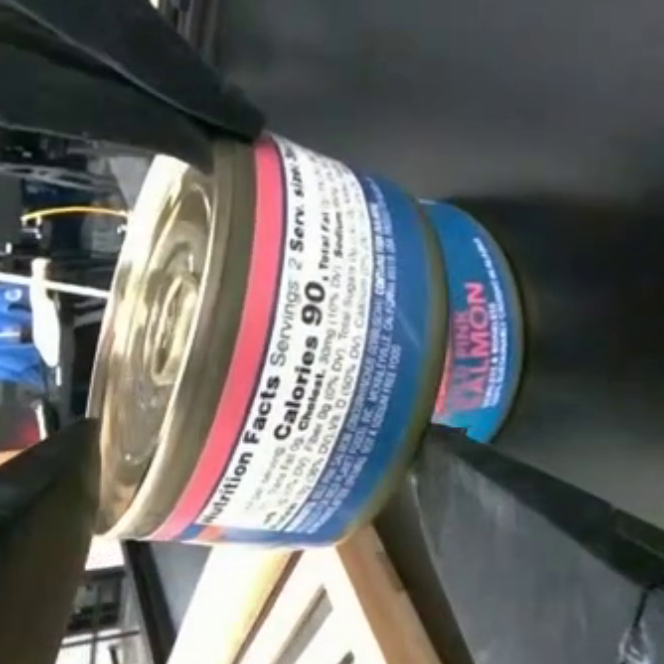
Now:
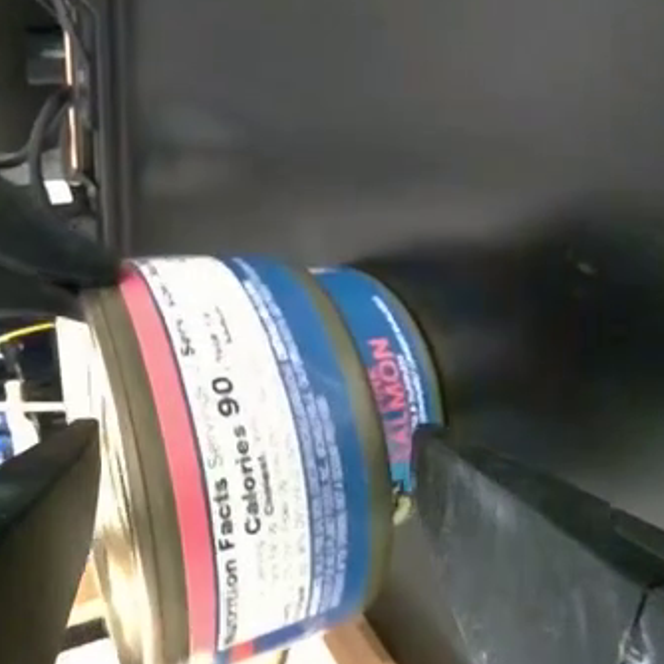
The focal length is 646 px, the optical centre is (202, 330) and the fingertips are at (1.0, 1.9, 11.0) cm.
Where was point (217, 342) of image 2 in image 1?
[326, 250]
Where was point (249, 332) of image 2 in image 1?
[358, 252]
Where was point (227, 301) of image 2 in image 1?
[349, 212]
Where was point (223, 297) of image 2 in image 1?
[347, 206]
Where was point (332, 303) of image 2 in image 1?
[436, 239]
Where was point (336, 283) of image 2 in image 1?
[441, 218]
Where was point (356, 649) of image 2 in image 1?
[369, 569]
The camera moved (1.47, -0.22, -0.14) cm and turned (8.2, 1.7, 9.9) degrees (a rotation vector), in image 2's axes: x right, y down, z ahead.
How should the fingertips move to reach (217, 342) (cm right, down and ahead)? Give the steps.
In image 1: (326, 250)
Lens distortion: small
With the camera's turn undone = (326, 250) rotated by (-8.2, -1.7, -9.9) degrees = (298, 324)
Parallax in x = 298 - 217 = 81 px
Pixels from centre = 298 - 202 = 96 px
Depth = (focal length * move right - pixels from centre * move ahead) / parallax = (646 * 1.47 - 96 * (-0.14)) / 81 = (949.62 - (-13.44)) / 81 = 963.06 / 81 = 11.9 cm
Right of the camera = (x - centre x) * depth / focal length = (217 - 202) * 11.9 / 646 = 0.3 cm
Down from the camera = (y - centre y) * depth / focal length = (342 - 330) * 11.9 / 646 = 0.2 cm
Offset = (right, down, depth) - fingertips = (0.3, 0.2, 11.9) - (1.0, 1.9, 11.0) = (-0.7, -1.7, 0.9) cm
Between the fingers? maybe
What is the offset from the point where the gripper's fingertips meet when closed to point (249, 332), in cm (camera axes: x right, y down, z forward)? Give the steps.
In image 1: (358, 252)
Lens distortion: small
With the camera's turn undone = (358, 252) rotated by (-8.2, -1.7, -9.9) degrees = (329, 321)
Parallax in x = 329 - 249 = 80 px
Pixels from centre = 329 - 202 = 127 px
Depth = (focal length * move right - pixels from centre * move ahead) / parallax = (646 * 1.47 - 127 * (-0.14)) / 80 = (949.62 - (-17.78)) / 80 = 967.4 / 80 = 12.1 cm
Right of the camera = (x - centre x) * depth / focal length = (249 - 202) * 12.1 / 646 = 0.9 cm
Down from the camera = (y - centre y) * depth / focal length = (332 - 330) * 12.1 / 646 = 0.0 cm
Offset = (right, down, depth) - fingertips = (0.9, 0.0, 12.1) - (1.0, 1.9, 11.0) = (-0.1, -1.9, 1.1) cm
Between the fingers? no
